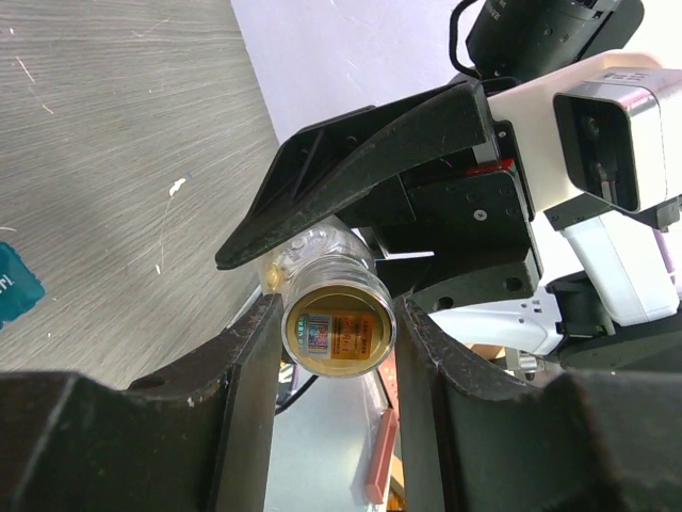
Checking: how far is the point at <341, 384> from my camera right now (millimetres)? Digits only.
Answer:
720
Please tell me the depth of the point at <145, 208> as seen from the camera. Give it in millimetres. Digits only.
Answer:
363
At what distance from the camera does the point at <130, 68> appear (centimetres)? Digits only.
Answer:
37.4
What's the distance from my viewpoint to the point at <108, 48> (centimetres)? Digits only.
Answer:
35.3
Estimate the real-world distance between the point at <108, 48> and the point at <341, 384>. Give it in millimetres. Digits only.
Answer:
576
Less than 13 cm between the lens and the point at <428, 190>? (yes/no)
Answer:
no
